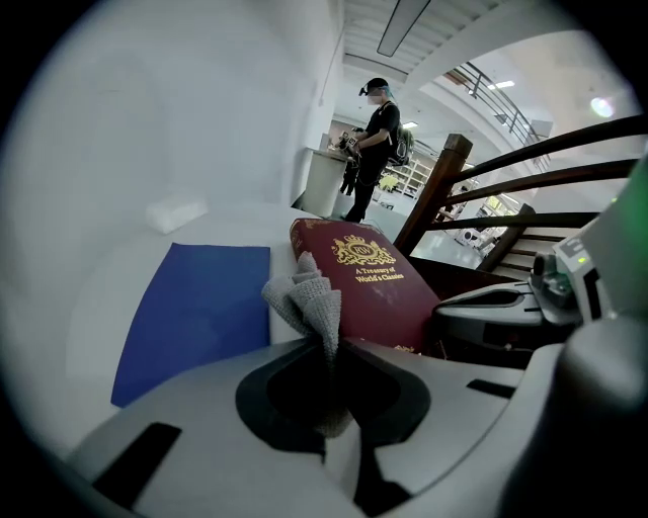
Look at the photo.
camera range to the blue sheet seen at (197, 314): 0.12 meters
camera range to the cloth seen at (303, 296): 0.11 meters
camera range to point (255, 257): 0.20 meters
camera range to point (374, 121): 1.08 meters
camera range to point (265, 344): 0.12 meters
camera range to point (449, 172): 0.89 meters
